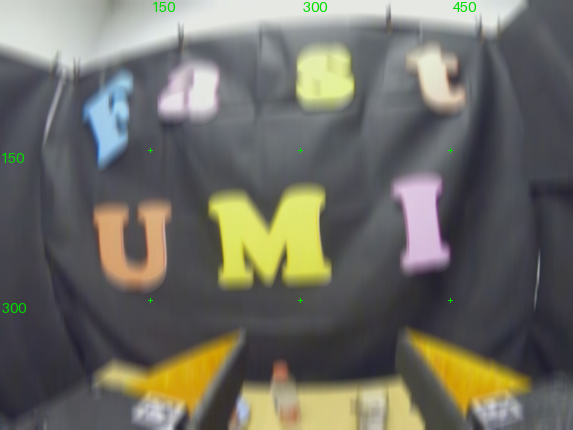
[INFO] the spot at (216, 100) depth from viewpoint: 0.91 m
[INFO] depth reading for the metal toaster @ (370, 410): 0.48 m
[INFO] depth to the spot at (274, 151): 0.89 m
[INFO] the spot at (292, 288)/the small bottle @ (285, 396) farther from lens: the spot at (292, 288)
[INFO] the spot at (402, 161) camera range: 0.85 m
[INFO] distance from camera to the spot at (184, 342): 0.87 m
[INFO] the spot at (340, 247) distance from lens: 0.86 m
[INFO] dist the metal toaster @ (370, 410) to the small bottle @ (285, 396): 0.19 m
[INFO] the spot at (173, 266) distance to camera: 0.90 m
